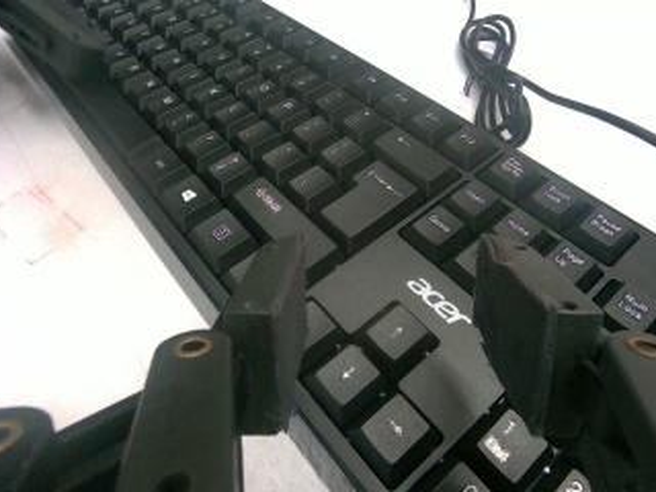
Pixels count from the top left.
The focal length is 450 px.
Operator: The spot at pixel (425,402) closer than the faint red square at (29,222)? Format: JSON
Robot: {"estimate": true}
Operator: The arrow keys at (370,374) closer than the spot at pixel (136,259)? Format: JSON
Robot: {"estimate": true}
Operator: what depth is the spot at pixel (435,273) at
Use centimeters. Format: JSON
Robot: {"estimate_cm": 14.4}
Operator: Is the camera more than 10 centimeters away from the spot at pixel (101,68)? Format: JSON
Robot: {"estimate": true}
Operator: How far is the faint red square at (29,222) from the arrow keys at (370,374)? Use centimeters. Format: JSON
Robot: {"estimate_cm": 16.0}
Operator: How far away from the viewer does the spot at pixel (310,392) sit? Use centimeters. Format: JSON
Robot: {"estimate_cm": 12.5}
